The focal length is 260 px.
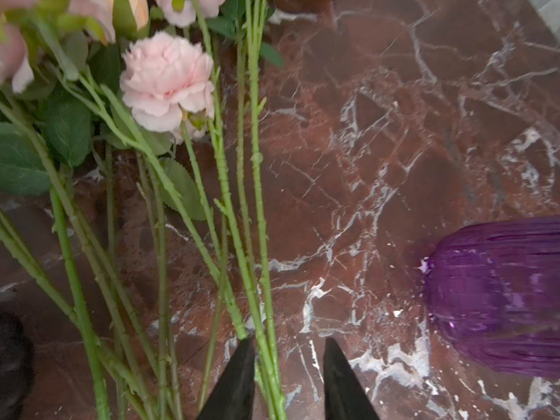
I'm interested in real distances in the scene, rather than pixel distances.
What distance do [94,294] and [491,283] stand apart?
0.902 feet

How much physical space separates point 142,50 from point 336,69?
0.194 m

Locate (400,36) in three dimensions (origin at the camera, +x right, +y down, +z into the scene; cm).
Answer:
(15.1, -20.3, 31.7)

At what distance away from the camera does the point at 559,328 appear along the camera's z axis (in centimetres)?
14.5

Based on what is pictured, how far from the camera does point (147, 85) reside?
171 mm

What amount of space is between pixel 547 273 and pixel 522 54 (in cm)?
37.2

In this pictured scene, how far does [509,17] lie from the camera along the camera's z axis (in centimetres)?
37.4

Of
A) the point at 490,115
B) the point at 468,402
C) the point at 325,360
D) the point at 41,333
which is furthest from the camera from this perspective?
the point at 490,115

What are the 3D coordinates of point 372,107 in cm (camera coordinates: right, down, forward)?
(10.2, -10.5, 27.8)

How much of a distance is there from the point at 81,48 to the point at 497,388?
0.387 m

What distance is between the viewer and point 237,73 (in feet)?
0.838

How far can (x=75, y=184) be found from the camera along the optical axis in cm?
20.4

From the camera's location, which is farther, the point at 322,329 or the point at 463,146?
the point at 463,146

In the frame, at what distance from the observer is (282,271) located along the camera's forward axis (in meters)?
0.214

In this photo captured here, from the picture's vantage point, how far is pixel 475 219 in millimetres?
262

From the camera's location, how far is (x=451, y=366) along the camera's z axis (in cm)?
21.6

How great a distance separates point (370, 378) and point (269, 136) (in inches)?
8.20

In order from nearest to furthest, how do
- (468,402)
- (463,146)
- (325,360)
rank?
(325,360) → (468,402) → (463,146)

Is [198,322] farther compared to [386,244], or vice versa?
[386,244]

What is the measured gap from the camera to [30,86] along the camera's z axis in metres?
0.155

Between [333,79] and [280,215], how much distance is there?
0.520 feet

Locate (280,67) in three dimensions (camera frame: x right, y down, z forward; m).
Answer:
(0.001, -0.140, 0.270)

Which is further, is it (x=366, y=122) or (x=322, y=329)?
(x=366, y=122)
